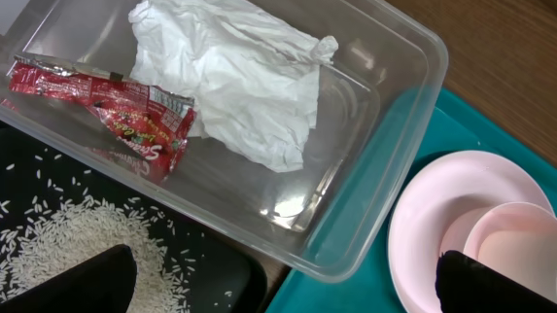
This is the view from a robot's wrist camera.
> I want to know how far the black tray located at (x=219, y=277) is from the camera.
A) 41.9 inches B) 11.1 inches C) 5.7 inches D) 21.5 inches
B) 11.1 inches
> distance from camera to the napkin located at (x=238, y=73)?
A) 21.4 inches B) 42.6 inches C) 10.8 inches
C) 10.8 inches
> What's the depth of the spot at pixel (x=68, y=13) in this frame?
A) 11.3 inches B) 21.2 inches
A) 11.3 inches
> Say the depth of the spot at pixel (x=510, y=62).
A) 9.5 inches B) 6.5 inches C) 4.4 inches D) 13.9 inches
D) 13.9 inches
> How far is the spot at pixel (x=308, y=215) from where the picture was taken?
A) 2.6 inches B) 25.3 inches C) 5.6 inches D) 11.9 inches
D) 11.9 inches
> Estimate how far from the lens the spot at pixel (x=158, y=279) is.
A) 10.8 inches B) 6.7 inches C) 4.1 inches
A) 10.8 inches
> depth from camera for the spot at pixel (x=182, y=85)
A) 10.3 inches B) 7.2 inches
A) 10.3 inches
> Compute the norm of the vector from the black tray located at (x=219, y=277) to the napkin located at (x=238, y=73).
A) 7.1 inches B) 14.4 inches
A) 7.1 inches
